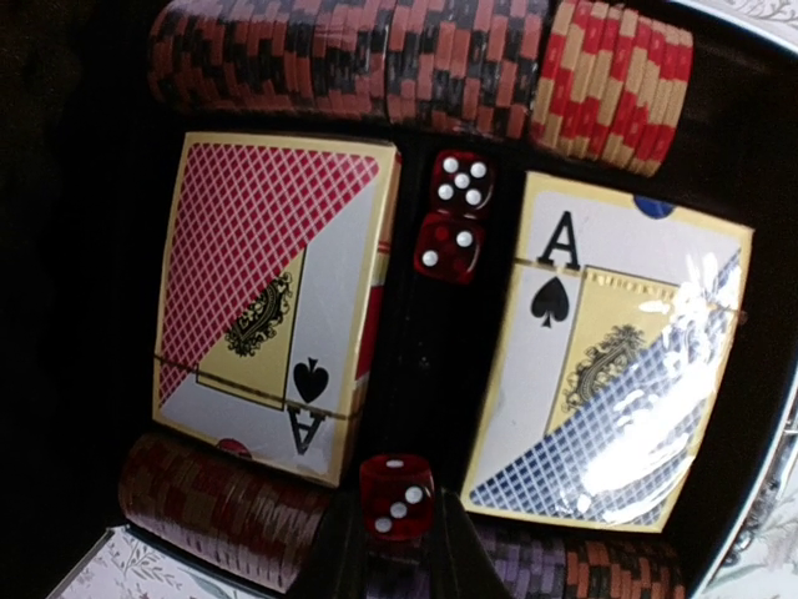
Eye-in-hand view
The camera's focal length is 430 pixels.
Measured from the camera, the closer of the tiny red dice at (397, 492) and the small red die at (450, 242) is the tiny red dice.
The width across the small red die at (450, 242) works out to 16 mm.
